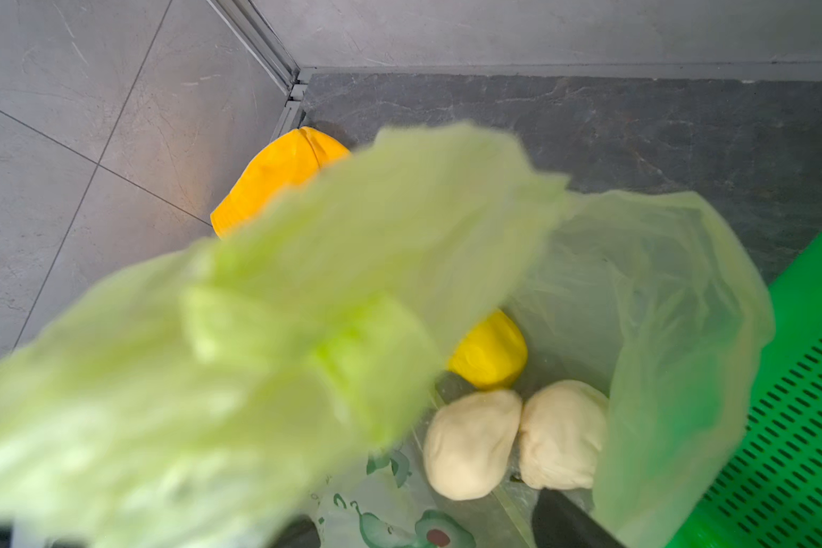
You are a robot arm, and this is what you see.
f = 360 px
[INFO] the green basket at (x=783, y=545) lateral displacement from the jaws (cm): 27 to the right
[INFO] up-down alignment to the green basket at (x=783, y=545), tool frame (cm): 15 down
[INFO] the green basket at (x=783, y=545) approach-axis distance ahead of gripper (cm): 8
